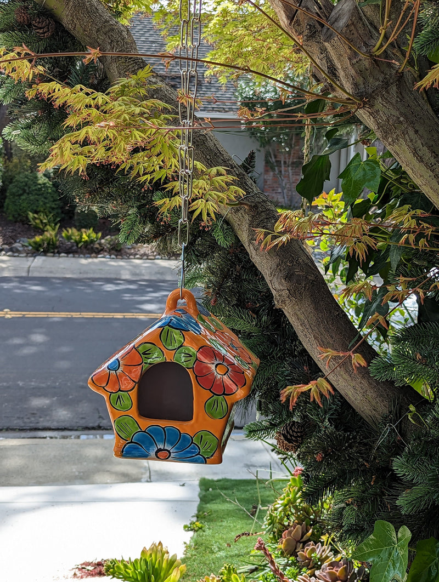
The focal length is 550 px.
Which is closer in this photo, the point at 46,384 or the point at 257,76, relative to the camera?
the point at 257,76

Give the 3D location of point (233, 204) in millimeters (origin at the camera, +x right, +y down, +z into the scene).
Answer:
(42, -261, 1656)

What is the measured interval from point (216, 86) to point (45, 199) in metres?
4.64

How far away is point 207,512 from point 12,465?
1.58 meters

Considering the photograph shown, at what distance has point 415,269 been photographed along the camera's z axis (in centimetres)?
155

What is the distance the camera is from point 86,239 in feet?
37.6

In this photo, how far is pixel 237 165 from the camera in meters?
1.85

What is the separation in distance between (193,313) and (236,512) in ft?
8.10

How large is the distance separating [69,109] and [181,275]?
766 millimetres

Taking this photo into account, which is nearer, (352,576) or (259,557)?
(352,576)

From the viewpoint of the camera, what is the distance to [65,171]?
1.93 meters

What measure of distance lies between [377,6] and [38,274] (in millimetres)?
9546

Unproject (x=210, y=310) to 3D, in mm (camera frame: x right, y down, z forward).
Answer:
(-32, 69, 1934)

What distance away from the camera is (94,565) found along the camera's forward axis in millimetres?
2844

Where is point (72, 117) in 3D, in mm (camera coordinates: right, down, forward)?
(-387, -458, 1443)

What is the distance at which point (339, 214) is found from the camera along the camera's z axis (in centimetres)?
273

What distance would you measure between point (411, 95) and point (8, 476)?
3703mm

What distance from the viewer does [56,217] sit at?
1250 centimetres

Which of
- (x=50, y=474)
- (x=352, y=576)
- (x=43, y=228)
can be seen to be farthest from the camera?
(x=43, y=228)

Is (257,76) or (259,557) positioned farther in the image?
(259,557)

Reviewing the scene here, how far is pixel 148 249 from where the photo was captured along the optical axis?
39.3 feet

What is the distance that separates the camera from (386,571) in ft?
4.58

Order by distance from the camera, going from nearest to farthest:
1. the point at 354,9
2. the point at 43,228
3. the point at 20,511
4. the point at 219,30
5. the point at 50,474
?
1. the point at 354,9
2. the point at 219,30
3. the point at 20,511
4. the point at 50,474
5. the point at 43,228
